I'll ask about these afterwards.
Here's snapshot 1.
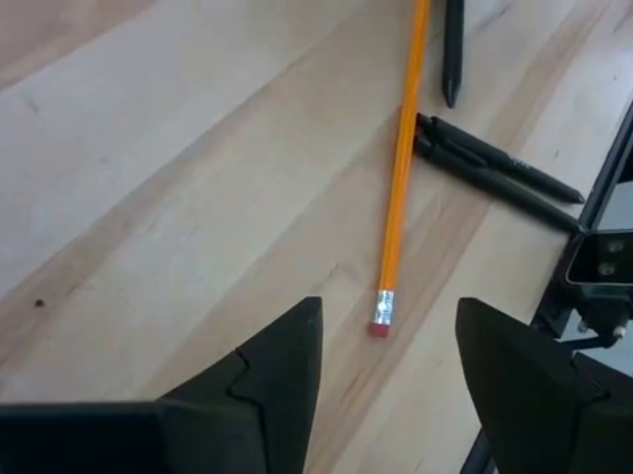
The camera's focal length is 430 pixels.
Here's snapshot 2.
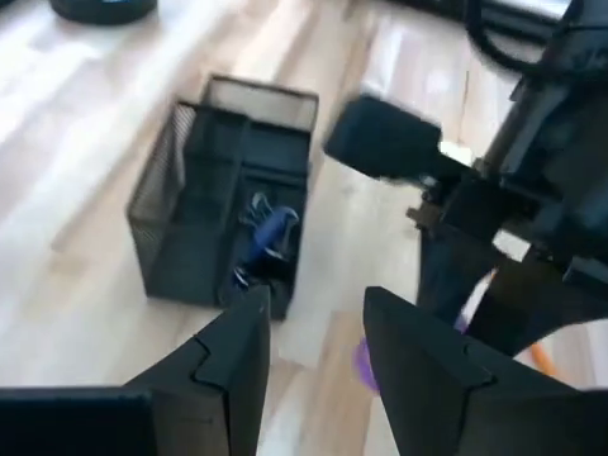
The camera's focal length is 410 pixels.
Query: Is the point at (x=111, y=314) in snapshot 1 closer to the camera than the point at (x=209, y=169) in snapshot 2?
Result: Yep.
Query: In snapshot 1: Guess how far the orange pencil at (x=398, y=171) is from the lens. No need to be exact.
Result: Approximately 20 cm.
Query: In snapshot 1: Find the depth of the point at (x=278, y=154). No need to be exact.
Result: Approximately 17 cm.
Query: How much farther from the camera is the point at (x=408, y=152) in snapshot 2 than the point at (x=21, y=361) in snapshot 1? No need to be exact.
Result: 4 cm.
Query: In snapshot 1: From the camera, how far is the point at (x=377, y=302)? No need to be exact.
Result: Approximately 19 cm.
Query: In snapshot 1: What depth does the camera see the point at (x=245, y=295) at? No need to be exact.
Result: Approximately 16 cm.
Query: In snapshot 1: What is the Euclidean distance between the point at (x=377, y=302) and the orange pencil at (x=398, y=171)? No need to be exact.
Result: Approximately 6 cm.
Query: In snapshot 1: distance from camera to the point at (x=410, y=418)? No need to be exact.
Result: Approximately 19 cm.
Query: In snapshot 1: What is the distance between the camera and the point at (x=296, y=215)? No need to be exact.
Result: Approximately 17 cm.
